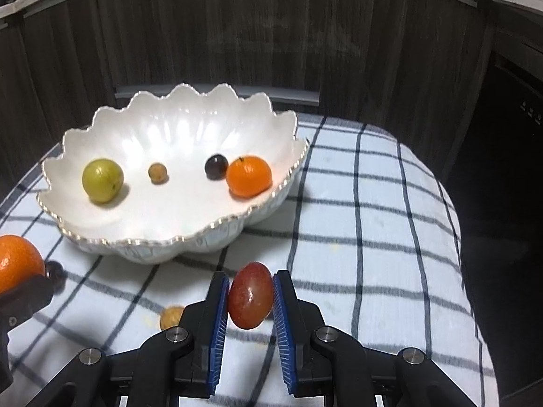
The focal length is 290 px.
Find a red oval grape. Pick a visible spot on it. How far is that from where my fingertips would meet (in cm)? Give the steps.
Where the fingertips would meet: pixel (253, 282), depth ≈ 12.9 cm
Red oval grape: pixel (250, 296), depth ≈ 10.7 cm
Forward = object depth − fingertip depth = 10.7 − 12.9 = -2.2 cm
Right of the fingertips ≈ -0.1 cm
Down from the fingertips ≈ -0.1 cm
Total distance = √(forward² + right² + down²) = √((-2.2)² + (-0.1)² + (-0.1)²) = 2.2 cm
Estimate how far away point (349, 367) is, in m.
0.059
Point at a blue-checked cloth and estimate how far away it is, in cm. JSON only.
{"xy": [364, 233], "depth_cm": 26.7}
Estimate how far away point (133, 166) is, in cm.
34.9
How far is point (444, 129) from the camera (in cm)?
62.0
